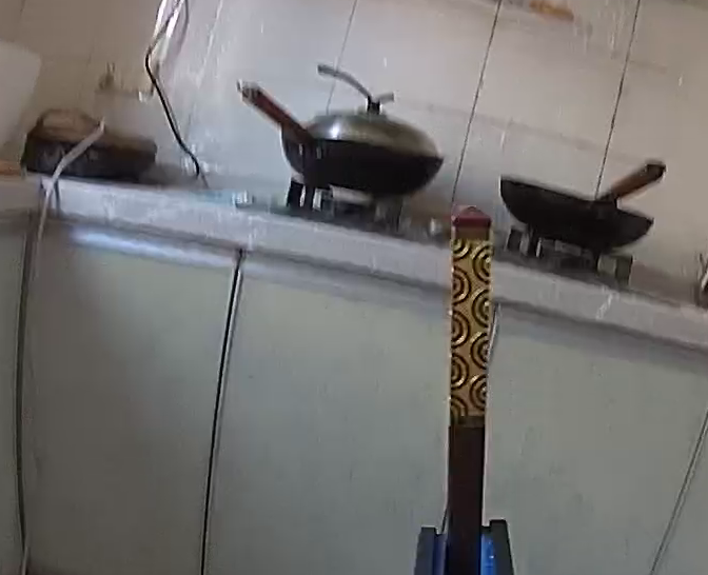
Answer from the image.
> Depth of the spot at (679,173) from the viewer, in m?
1.416
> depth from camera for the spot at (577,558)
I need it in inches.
38.5
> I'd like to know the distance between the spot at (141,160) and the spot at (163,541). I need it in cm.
73.4
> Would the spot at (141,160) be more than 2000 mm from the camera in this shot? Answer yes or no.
no
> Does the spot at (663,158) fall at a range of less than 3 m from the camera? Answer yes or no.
yes
